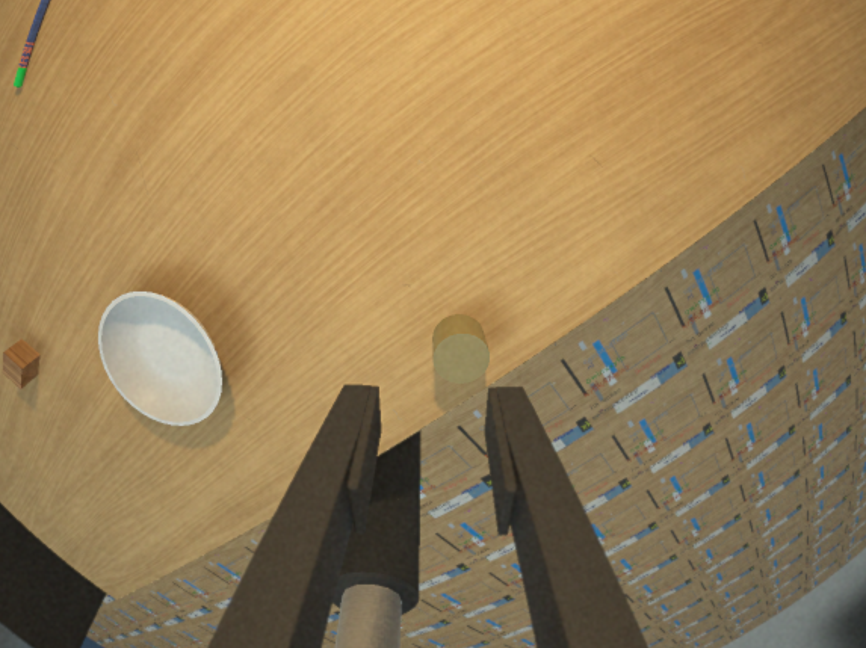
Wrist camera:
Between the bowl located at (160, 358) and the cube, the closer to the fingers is the bowl.
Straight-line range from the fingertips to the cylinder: 5 inches.
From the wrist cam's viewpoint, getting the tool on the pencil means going up.
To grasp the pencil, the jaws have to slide left.
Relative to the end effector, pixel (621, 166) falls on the right.
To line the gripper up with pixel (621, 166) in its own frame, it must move 2 inches up.
